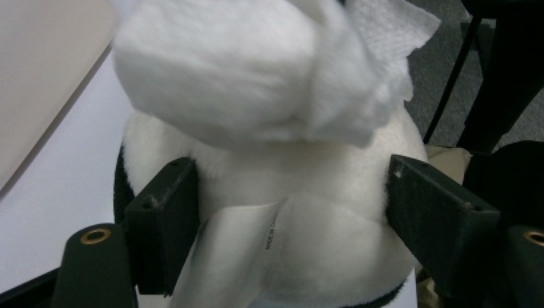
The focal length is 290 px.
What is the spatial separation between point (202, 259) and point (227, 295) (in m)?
0.013

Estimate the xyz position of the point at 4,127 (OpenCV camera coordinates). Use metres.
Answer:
(-0.201, -0.020, 0.214)

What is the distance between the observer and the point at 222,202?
0.281 feet

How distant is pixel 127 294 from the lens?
0.157ft

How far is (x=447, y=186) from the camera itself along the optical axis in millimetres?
70

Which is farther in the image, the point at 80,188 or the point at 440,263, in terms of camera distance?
the point at 80,188

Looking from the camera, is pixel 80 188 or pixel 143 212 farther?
pixel 80 188

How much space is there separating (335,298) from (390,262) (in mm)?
21

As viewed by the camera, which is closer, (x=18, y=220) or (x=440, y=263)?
(x=440, y=263)

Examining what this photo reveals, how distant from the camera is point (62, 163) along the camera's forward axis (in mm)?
240

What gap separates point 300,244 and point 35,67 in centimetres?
26.0

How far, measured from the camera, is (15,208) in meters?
0.221

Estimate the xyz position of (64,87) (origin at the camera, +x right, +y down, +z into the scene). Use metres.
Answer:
(-0.187, -0.060, 0.257)

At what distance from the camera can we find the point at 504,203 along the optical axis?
289 millimetres

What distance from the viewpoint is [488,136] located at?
45.9cm

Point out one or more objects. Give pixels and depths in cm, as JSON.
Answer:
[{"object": "plush panda", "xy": [287, 260], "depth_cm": 8.8}]

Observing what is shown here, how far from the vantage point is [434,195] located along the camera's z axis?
7.1 cm

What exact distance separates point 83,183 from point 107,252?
21.0cm
